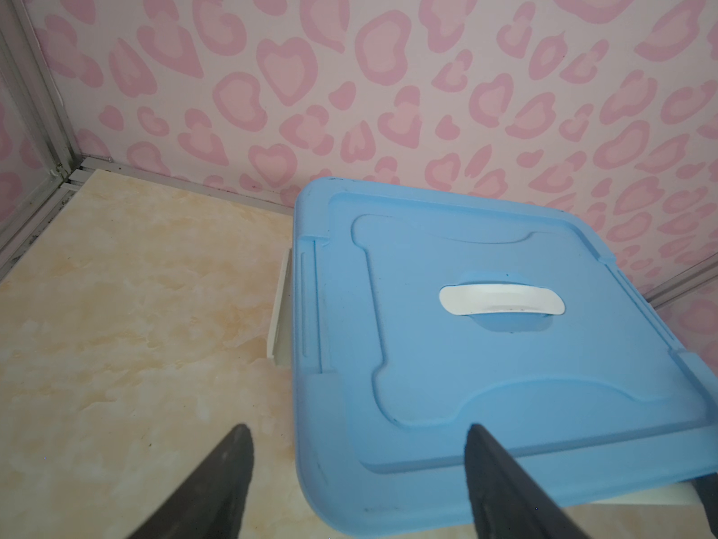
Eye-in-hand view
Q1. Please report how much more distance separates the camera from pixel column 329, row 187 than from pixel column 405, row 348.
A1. 0.070 metres.

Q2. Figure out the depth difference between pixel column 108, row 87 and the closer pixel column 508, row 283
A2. 0.124 metres.

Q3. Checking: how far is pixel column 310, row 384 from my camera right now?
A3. 0.164 metres.

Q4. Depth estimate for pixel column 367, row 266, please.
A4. 0.228 metres.

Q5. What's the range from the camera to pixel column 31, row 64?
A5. 0.348 metres.

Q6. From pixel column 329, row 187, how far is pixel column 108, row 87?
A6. 0.354 metres.

